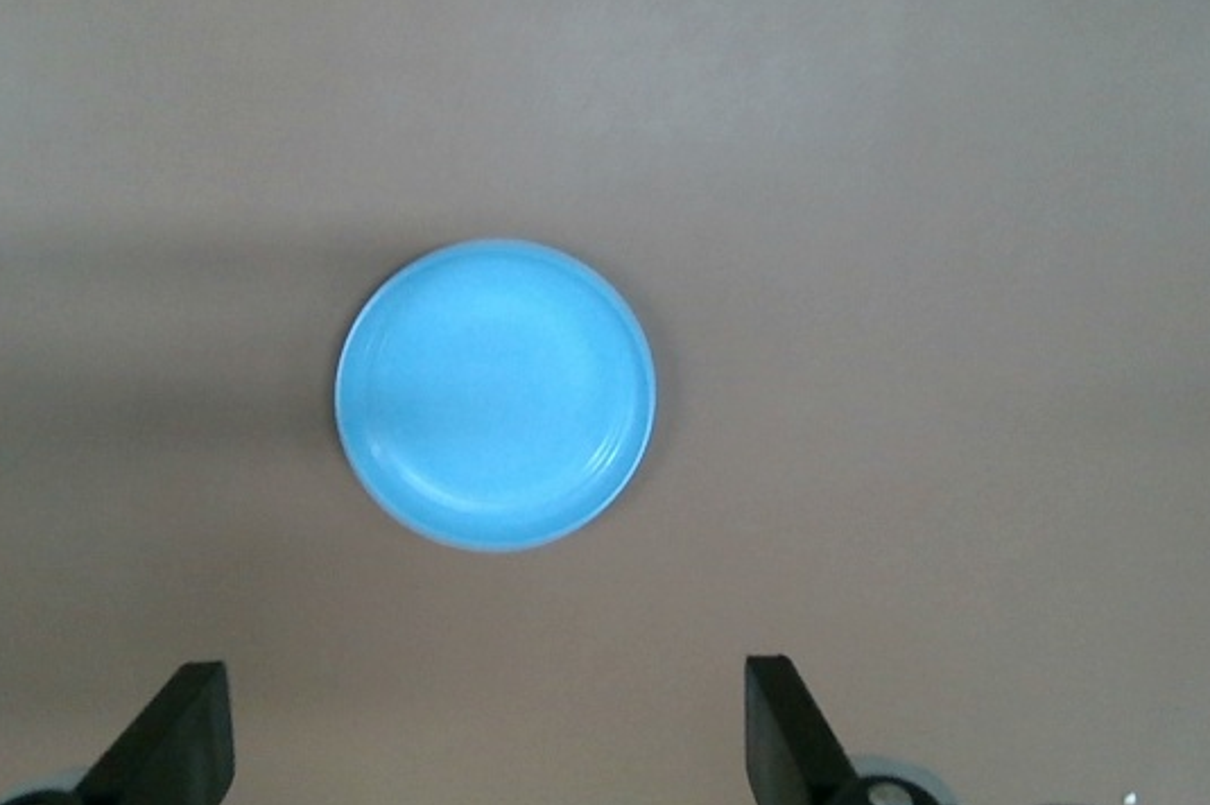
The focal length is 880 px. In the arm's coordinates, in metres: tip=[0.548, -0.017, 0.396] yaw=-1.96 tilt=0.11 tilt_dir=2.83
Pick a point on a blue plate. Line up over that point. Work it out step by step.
Blue plate: at (494, 371)
Going straight down, the gripper lands at: (518, 307)
Gap right in the picture ~ -0.016 m
Gap up in the picture ~ -0.042 m
Picture right, in the arm's axes = (cos(yaw), sin(yaw)) = (cos(-1.96), sin(-1.96)) = (-0.379, -0.925)
Picture up, in the arm's axes = (-sin(yaw), cos(yaw)) = (0.925, -0.379)
Move = gap right * picture right + gap up * picture up = -0.016 * (-0.379, -0.925) + (-0.042) * (0.925, -0.379) = (-0.033, 0.031) m
New position = tip + move = (0.548, -0.017) + (-0.033, 0.031) = (0.515, 0.014) m
Length of the move = sqrt((-0.033)**2 + 0.031**2) = 0.045 m
Lined up already (within 0.02 m)? 0.045 >= 0.02, so no
